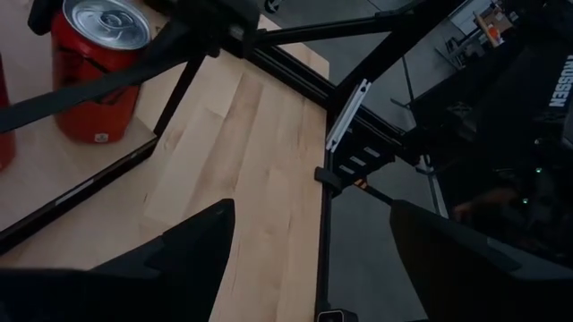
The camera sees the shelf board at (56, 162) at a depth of 25.4 cm.
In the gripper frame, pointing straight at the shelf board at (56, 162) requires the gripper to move down.
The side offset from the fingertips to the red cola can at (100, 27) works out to 14.0 cm to the left.
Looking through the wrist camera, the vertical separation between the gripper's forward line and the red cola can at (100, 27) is 7.7 cm up.
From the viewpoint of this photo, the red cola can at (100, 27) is 19.8 cm away.
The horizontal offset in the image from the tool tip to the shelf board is 21.6 cm to the left.
